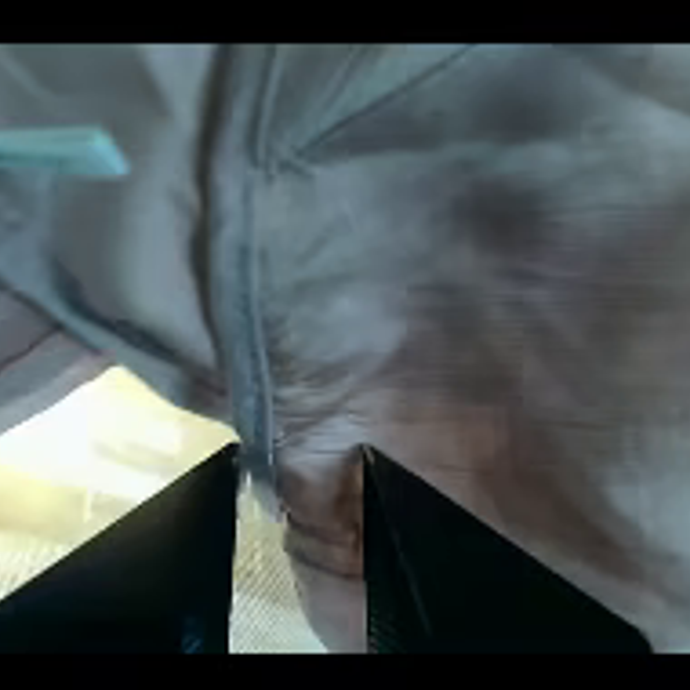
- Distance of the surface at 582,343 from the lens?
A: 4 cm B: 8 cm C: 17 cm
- C: 17 cm
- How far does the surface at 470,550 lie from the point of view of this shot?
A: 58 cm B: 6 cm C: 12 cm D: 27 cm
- C: 12 cm
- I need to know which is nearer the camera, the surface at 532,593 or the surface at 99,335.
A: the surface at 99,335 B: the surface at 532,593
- B: the surface at 532,593
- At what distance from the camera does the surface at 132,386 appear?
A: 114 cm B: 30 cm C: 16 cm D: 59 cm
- C: 16 cm
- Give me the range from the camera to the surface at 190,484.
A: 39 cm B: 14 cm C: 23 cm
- B: 14 cm
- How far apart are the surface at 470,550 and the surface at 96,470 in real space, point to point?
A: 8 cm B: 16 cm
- A: 8 cm
